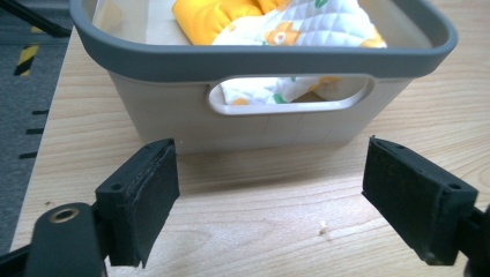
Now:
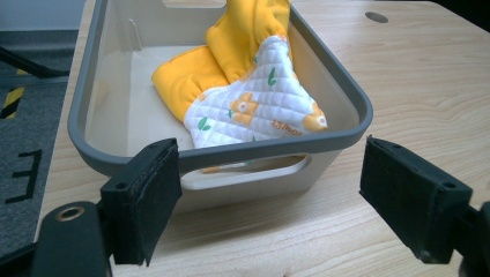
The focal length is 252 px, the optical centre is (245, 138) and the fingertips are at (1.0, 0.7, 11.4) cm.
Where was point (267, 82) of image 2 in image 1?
[314, 5]
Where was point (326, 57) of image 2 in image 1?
out of view
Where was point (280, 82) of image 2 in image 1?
[332, 1]
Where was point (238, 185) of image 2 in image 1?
[277, 116]
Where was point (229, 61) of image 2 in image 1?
out of view
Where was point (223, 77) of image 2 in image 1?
[257, 8]
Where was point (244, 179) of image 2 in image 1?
[285, 109]
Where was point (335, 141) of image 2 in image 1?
[409, 62]
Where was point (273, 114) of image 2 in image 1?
[321, 41]
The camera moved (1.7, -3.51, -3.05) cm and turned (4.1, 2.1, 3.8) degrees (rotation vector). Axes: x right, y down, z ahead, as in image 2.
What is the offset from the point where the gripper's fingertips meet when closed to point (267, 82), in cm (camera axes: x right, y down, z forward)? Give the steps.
Same point in image 1: (314, 5)
Lens distortion: small
With the camera's turn undone = (314, 5) rotated by (-4.1, -2.1, -3.8) degrees = (294, 25)
Shift in y = 25 − 82 = -57 px
Pixels from centre = 25 − 138 = -113 px
Depth = (focal length × move down − pixels from centre × move ahead) ÷ shift = (252 × (-3.51) − (-113) × (-3.05)) ÷ (-57) = (-884.52 − 344.65) ÷ (-57) = -1229.17 ÷ (-57) = 21.6 cm
Right of the camera = (x − centre x) × depth ÷ focal length = (267 − 245) × 21.6 ÷ 252 = 1.9 cm
Down from the camera = (y − centre y) × depth ÷ focal length = (82 − 138) × 21.6 ÷ 252 = -4.8 cm
From the fingertips = (right, down, depth) − fingertips = (1.9, -4.8, 21.6) − (1.0, 0.7, 11.4) = (0.9, -5.5, 10.2) cm
Between the fingers? no
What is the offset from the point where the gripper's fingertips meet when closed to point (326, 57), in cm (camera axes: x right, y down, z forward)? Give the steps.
Same point in image 1: out of view, so can't triangulate
Depth by eye ≈ 21.9 cm
Right of the camera ≈ 7.1 cm
Down from the camera ≈ -7.2 cm
From the fingertips = (right, down, depth) − fingertips = (7.1, -7.2, 21.9) − (1.0, 0.7, 11.4) = (6.1, -7.9, 10.5) cm
Between the fingers? no
